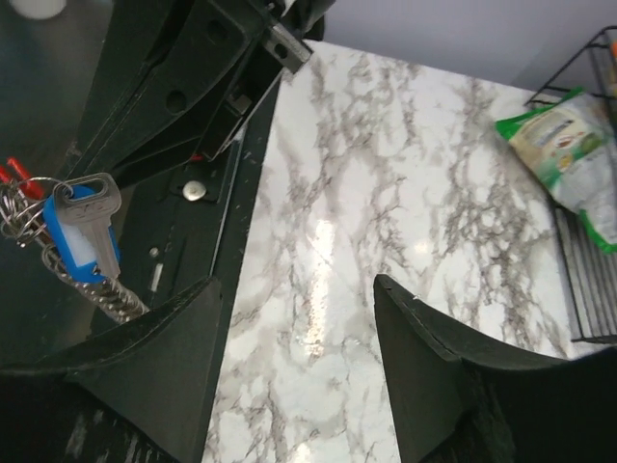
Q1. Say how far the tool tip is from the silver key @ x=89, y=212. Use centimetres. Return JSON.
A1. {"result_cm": 10}

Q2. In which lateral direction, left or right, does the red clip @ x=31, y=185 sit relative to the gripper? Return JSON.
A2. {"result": "left"}

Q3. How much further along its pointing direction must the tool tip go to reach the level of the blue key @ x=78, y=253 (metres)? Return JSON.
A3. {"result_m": 0.02}

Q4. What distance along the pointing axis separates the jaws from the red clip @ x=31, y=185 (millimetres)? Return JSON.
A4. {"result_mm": 35}

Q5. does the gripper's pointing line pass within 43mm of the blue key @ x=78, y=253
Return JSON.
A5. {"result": false}

